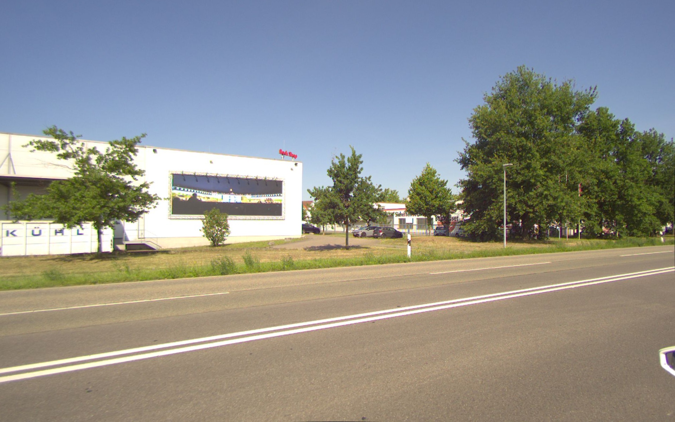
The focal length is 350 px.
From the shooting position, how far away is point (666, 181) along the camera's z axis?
45153mm

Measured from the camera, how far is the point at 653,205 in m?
45.1

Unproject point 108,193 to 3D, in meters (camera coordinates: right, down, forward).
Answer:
(-10.91, -0.92, 16.31)

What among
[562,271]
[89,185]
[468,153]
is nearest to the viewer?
[562,271]

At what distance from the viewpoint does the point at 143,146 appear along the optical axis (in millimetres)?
32438

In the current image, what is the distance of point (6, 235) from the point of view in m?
22.9

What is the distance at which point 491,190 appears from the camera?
3154cm

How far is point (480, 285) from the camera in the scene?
7.57 metres

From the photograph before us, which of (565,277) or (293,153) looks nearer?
(565,277)

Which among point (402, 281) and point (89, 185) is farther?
point (89, 185)

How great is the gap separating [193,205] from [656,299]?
115 ft

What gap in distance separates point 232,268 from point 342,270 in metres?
3.40

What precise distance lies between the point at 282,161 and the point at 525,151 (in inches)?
969

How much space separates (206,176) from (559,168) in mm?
32539

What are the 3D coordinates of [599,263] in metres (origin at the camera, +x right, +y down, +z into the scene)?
(8.67, 1.60, 11.55)

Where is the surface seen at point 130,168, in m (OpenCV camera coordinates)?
(-10.01, -2.08, 16.53)

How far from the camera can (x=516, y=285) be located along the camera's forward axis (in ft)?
24.9

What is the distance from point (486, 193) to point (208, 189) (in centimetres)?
2719

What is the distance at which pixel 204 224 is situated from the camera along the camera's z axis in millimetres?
31155

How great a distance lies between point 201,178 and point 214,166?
179 centimetres

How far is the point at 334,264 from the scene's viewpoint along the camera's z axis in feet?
40.7

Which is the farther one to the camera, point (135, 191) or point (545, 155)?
point (545, 155)

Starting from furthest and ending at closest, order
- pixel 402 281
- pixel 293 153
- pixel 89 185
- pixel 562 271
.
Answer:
pixel 293 153 > pixel 89 185 > pixel 562 271 > pixel 402 281
